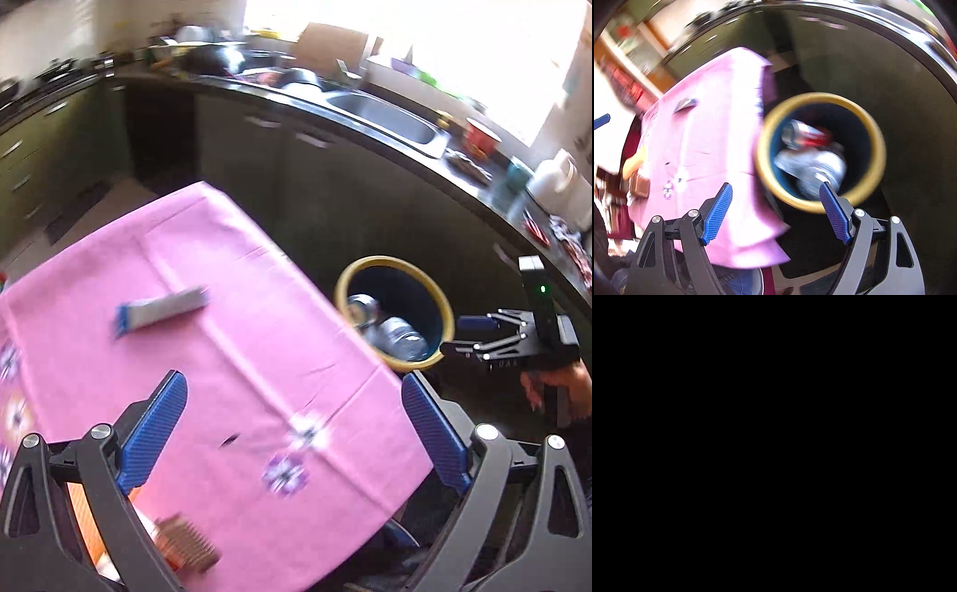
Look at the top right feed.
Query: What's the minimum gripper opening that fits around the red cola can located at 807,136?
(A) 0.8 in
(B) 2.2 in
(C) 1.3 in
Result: B
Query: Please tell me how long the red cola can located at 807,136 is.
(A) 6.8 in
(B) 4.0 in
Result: B
